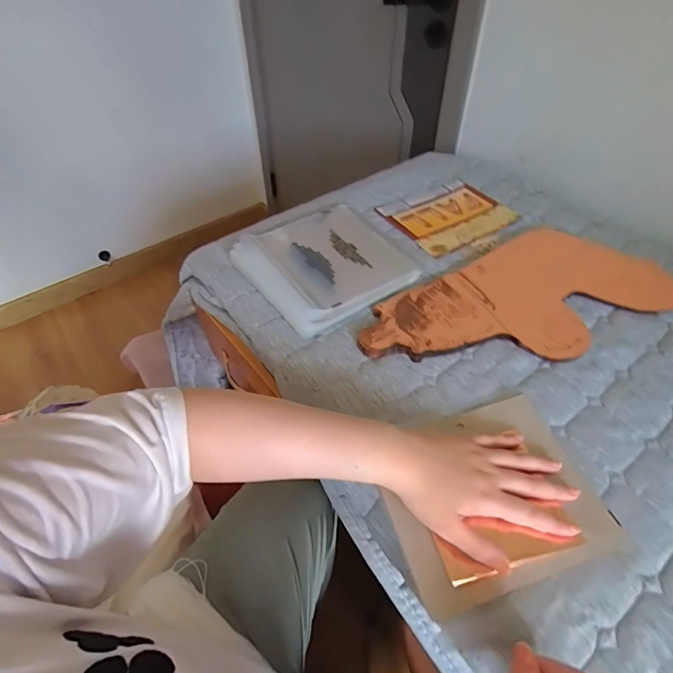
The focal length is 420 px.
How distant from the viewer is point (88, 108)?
1.299 meters

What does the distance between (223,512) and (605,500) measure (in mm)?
469

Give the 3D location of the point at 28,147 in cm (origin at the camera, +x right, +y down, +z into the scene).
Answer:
(-95.5, -58.4, 131.0)

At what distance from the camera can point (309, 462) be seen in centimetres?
37.9

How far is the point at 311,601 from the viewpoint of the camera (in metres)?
0.575

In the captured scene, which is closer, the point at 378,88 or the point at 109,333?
the point at 109,333

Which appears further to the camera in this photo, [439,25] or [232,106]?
[232,106]

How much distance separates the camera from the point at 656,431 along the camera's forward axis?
1.486ft

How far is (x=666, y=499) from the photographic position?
0.403 meters

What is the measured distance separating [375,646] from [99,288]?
4.727ft

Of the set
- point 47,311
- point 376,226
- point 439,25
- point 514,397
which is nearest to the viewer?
point 514,397

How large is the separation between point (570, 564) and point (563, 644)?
0.060m

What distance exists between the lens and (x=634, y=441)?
445mm

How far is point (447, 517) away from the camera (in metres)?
0.365

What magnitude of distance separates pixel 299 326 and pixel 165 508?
10.07 inches

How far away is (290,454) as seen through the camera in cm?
37.6

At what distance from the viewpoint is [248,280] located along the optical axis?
0.615 m

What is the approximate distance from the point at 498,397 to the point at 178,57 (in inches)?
55.41

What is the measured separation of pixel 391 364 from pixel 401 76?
3.006ft

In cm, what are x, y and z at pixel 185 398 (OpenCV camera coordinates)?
(-13.8, 5.6, 38.6)

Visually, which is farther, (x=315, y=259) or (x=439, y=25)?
(x=439, y=25)

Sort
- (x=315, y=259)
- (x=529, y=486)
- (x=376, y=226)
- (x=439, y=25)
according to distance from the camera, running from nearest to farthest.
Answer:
1. (x=529, y=486)
2. (x=315, y=259)
3. (x=376, y=226)
4. (x=439, y=25)

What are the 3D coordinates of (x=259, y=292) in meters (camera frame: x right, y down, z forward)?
(-0.111, -0.063, 0.605)
